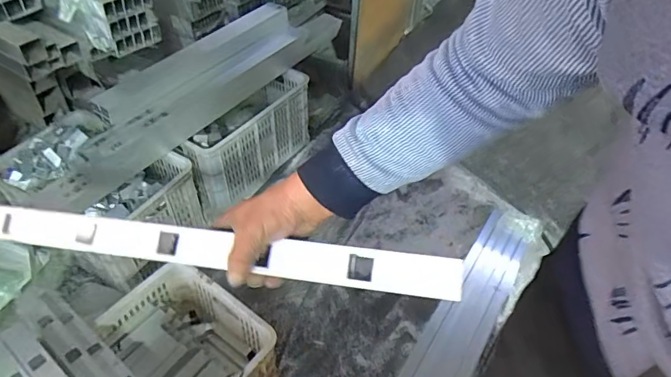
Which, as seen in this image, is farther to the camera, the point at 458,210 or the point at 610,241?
the point at 458,210

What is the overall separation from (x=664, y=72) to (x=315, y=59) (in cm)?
191.6

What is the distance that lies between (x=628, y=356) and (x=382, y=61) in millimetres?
2130

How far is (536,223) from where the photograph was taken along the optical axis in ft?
4.257

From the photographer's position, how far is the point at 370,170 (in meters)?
0.471

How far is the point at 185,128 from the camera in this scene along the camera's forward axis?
54.17 inches

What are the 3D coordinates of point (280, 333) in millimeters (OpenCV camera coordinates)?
(-150, 394, 1253)

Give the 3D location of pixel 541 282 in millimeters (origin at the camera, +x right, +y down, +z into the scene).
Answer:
(233, 106, 531)

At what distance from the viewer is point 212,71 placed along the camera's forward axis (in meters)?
1.404

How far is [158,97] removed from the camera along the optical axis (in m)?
1.310

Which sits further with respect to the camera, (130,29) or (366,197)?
(130,29)

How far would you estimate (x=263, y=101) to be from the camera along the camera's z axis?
5.556ft

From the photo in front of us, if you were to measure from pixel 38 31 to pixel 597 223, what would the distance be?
138.4 centimetres

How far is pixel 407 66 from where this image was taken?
2.593 m

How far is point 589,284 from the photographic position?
1.393 ft

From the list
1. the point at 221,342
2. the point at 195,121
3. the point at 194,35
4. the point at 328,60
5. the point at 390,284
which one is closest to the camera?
the point at 390,284

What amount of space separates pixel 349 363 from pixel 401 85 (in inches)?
36.83

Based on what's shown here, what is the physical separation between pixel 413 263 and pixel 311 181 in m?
0.133

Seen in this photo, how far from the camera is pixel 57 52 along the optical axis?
48.18 inches

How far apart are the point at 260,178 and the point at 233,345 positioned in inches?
24.46

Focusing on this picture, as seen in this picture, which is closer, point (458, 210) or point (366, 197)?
point (366, 197)

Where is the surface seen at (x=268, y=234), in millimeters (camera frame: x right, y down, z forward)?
(-71, 48, 485)

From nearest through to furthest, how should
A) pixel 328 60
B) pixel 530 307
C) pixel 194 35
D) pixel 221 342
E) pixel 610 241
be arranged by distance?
1. pixel 610 241
2. pixel 530 307
3. pixel 221 342
4. pixel 194 35
5. pixel 328 60
